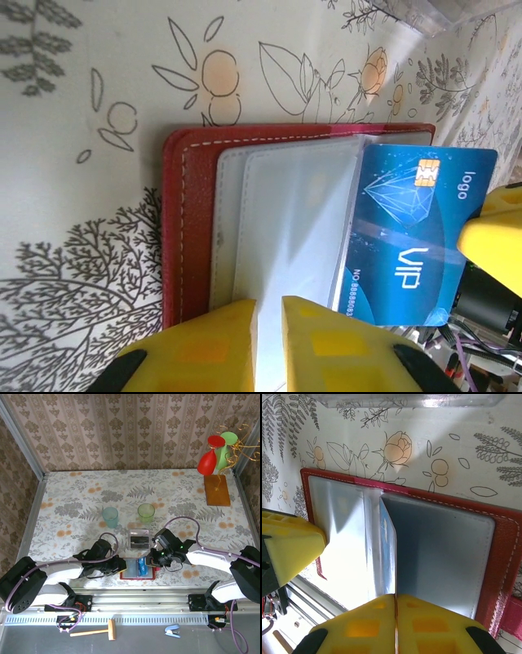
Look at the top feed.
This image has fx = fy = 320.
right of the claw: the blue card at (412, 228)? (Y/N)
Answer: Y
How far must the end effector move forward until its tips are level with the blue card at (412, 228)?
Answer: 1.6 in
